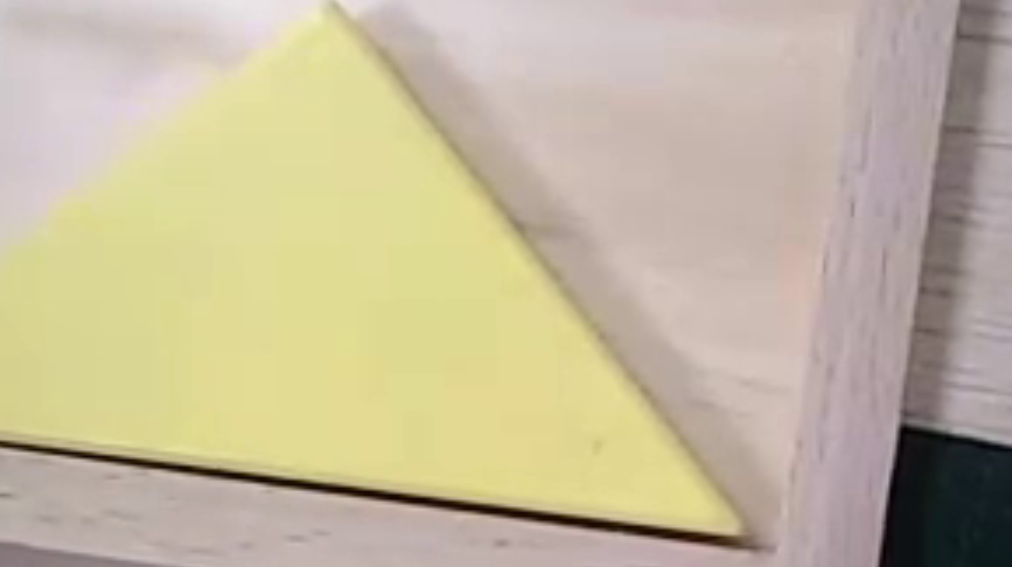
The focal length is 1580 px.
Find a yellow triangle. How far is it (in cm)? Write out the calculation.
Pixel: (288, 295)
Opposite edges: (279, 476), (340, 14)
Apparent size = √((340 - 279)² + (476 - 14)²) = 466 px
True size ≈ 4.7 cm
Distance = focal length · true size / apparent size = 1580 · 4.7 / 466 = 15.9 cm
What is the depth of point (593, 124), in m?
0.167
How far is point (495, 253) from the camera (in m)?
0.159
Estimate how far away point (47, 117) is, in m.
0.171
